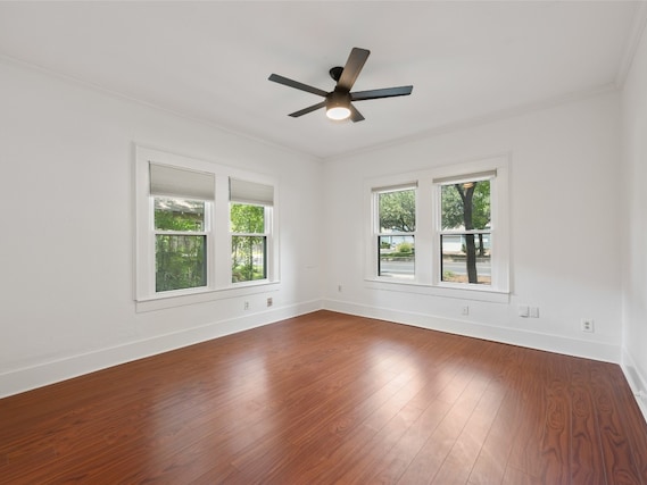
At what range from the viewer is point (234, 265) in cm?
430

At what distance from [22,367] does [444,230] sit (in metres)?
4.67

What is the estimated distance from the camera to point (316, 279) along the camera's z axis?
5483 millimetres

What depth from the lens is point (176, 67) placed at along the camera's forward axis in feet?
8.87

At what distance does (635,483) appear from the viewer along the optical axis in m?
1.64

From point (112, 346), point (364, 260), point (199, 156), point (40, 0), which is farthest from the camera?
point (364, 260)

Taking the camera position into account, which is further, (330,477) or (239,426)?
(239,426)

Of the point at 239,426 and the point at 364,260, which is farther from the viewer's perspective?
the point at 364,260

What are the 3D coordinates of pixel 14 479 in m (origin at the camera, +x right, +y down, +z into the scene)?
(-1.63, 1.25, 1.62)

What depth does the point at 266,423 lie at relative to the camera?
83.1 inches

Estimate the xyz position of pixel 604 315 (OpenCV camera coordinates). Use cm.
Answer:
(282, 73, 319)

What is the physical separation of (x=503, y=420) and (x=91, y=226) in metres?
3.78

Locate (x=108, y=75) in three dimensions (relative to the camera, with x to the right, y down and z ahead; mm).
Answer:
(-1946, -1512, 2799)

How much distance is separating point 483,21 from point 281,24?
4.65 feet

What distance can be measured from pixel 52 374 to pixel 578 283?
512 cm

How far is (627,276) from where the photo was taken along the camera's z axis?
9.60 feet

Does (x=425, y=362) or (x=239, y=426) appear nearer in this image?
(x=239, y=426)

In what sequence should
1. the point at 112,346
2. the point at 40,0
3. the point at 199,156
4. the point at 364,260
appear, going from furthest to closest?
the point at 364,260, the point at 199,156, the point at 112,346, the point at 40,0

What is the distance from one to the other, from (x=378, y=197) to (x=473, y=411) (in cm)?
341

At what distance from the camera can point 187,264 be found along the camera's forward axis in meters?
3.77

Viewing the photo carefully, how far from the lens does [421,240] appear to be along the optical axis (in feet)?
14.6

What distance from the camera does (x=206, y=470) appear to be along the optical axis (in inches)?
66.4

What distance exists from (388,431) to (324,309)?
3530 mm
